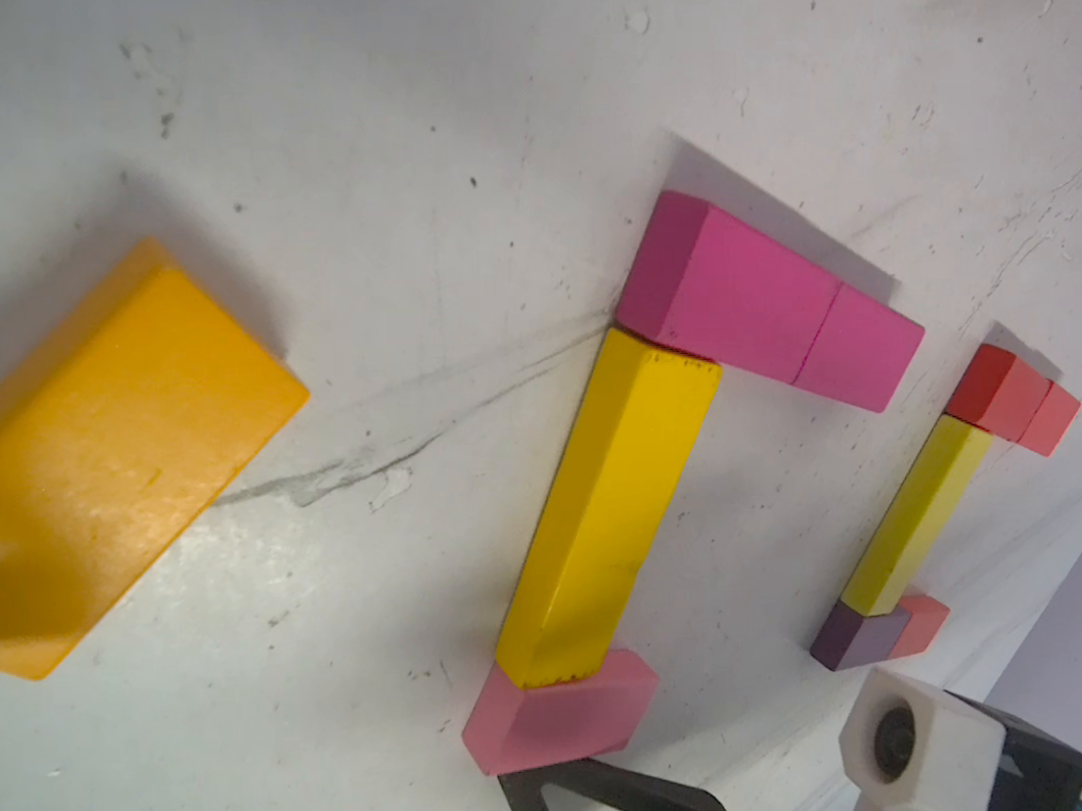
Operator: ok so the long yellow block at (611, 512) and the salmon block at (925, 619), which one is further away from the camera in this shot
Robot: the salmon block
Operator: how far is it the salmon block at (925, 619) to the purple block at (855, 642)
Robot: 73 millimeters
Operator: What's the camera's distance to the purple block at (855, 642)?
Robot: 316 millimeters
